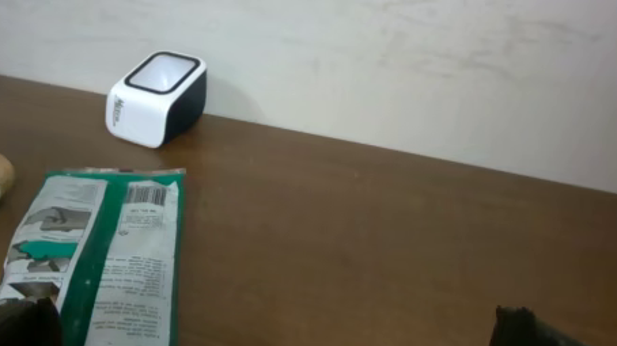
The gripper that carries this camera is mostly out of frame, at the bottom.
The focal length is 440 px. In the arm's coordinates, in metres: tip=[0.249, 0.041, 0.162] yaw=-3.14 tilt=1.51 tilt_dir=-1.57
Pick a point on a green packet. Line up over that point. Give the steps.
Green packet: at (94, 250)
Spot straight below the gripper: below the picture
Gap right in the picture ≈ -0.119 m
Gap up in the picture ≈ 0.201 m
Picture right, in the arm's axes = (cos(yaw), sin(yaw)) = (cos(-3.14), sin(-3.14)) = (-1.000, -0.002)
Picture up, in the arm's axes = (-sin(yaw), cos(yaw)) = (0.002, -1.000)
Move = gap right · picture right + gap up · picture up = -0.119 · (-1.000, -0.002) + 0.201 · (0.002, -1.000) = (0.119, -0.201) m
Target = tip + move = (0.249, 0.041) + (0.119, -0.201) = (0.368, -0.160) m
Distance to move = √(0.119² + (-0.201)²) = 0.234 m
Lined up before moving (within 0.02 m)? 0.234 ≥ 0.02, so no
